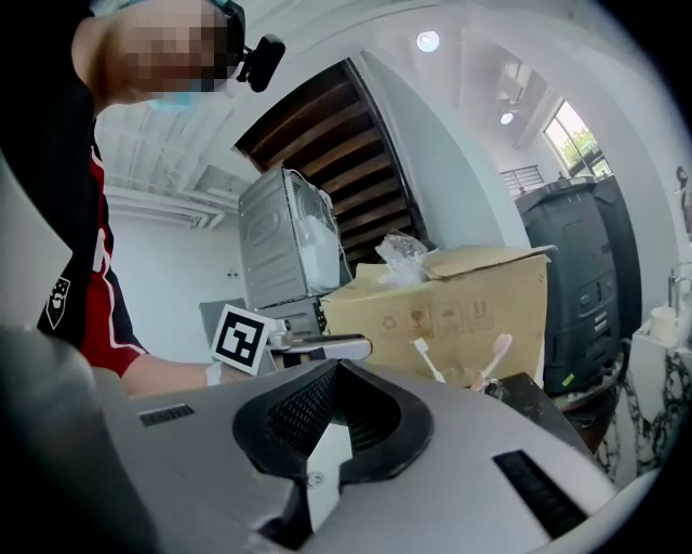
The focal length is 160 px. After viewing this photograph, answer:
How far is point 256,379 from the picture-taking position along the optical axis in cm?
7.3

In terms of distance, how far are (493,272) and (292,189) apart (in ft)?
3.227

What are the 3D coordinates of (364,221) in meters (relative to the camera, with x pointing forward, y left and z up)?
(2.015, -0.257, 0.704)

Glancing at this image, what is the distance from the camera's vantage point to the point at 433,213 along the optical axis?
4.305 ft

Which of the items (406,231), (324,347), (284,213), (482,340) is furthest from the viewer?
(406,231)

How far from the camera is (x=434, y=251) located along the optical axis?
44.65 inches

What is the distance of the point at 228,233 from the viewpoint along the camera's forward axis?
223.3 centimetres

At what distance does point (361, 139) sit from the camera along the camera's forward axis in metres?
1.276

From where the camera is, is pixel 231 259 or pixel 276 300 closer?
pixel 276 300

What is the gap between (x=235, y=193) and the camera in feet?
5.634

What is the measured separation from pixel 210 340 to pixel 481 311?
2.292 meters

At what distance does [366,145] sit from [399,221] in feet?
3.428

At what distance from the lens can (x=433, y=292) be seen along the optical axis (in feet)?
0.945

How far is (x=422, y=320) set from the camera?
306 millimetres

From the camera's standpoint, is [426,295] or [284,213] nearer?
[426,295]

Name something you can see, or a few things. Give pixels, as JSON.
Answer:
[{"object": "toothbrushes", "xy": [425, 359]}]

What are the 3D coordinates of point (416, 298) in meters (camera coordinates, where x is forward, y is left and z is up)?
(0.304, -0.142, -0.043)

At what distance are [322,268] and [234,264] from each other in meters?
2.100
